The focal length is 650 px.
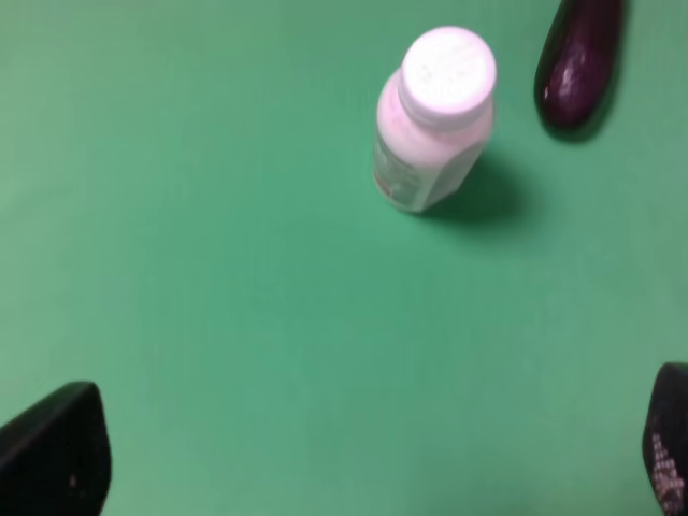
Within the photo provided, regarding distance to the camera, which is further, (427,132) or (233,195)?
(233,195)

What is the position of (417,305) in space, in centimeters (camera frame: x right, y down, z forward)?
(4.6, 3.2, 40.6)

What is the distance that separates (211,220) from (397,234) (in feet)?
0.388

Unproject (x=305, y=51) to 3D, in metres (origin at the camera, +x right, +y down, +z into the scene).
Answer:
(-0.024, -0.134, 0.433)

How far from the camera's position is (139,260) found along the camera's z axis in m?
0.411

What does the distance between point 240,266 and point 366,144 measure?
0.367ft

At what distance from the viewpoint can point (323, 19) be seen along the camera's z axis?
43.6 centimetres

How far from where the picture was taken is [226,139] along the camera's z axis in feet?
1.388

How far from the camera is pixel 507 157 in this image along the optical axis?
0.419 metres

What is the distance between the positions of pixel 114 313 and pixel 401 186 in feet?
0.638

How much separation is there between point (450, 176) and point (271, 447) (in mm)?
192

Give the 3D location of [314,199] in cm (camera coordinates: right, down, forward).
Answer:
(-1.8, -3.5, 41.6)

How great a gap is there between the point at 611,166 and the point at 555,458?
18.4cm

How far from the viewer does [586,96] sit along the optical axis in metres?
0.389

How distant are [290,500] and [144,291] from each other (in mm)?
155

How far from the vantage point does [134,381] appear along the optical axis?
40.0 cm

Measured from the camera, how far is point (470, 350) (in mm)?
401

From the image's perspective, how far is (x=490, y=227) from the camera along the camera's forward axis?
1.353 feet

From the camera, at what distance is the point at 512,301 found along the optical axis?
1.330 ft

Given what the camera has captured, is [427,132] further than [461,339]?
No

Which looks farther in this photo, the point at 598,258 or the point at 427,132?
the point at 598,258
